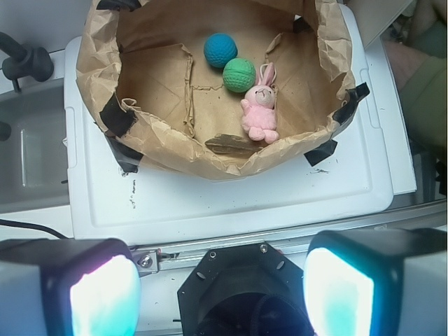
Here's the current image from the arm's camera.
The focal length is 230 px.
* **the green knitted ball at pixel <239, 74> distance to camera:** 27 cm
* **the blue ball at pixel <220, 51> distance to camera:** 27 cm
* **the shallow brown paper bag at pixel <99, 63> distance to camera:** 20 cm
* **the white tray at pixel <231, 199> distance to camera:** 29 cm
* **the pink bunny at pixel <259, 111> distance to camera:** 27 cm
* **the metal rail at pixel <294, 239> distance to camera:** 28 cm
